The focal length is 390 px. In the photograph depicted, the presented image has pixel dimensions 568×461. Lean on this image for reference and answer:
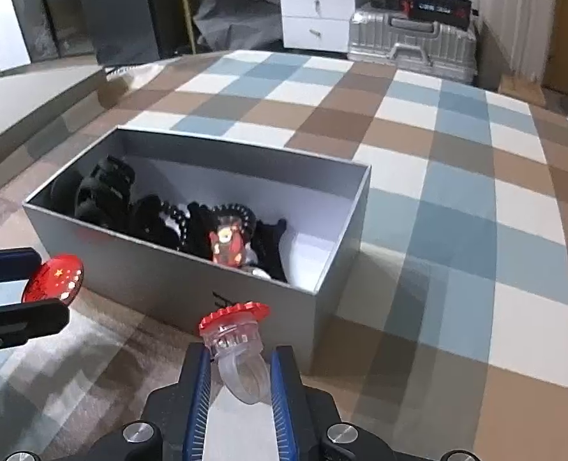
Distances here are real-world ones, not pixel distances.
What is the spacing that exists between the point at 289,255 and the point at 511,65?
61.74 inches

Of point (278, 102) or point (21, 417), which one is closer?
point (21, 417)

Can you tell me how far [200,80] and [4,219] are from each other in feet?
1.044

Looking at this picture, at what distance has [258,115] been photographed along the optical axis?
40.7 centimetres

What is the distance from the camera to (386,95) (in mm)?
447

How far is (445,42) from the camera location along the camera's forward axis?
1203 millimetres

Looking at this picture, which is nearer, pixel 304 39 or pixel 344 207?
pixel 344 207

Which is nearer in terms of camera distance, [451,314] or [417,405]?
[417,405]

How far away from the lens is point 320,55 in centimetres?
170.8

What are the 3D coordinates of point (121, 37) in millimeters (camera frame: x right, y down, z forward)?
(-888, -1116, 1909)

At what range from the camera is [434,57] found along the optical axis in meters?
1.263

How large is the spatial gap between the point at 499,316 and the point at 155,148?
255 mm

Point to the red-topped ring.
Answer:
[233, 345]

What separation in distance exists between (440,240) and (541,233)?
9.6cm

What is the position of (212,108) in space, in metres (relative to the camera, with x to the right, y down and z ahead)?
(-0.079, -0.141, 0.430)

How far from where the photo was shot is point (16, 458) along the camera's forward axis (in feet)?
0.181

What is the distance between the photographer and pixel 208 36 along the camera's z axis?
70.68 inches

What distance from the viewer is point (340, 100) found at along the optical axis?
0.433 metres
